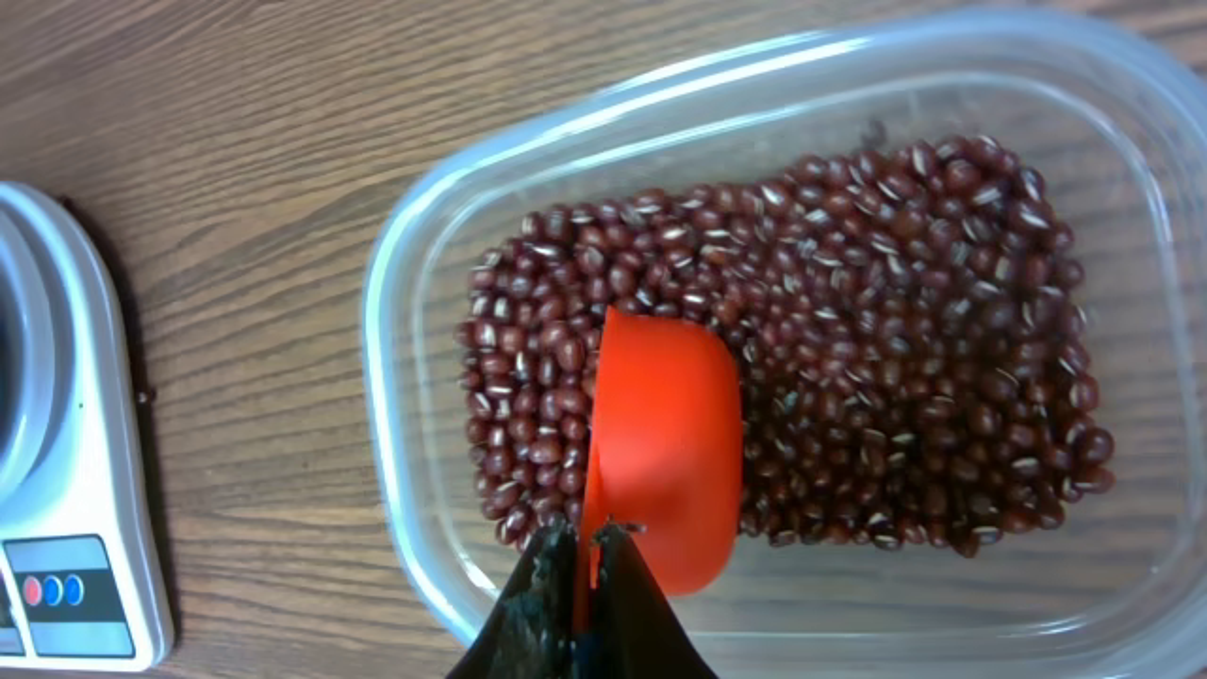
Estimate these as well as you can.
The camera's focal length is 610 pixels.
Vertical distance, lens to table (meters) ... 0.184
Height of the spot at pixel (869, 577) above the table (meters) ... 0.000
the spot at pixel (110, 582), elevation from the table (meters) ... 0.020
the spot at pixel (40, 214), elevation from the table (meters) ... 0.023
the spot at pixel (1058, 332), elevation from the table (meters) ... 0.038
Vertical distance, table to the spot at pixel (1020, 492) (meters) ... 0.036
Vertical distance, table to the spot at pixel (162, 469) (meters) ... 0.000
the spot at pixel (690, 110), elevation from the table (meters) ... 0.068
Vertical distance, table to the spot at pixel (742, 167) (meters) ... 0.041
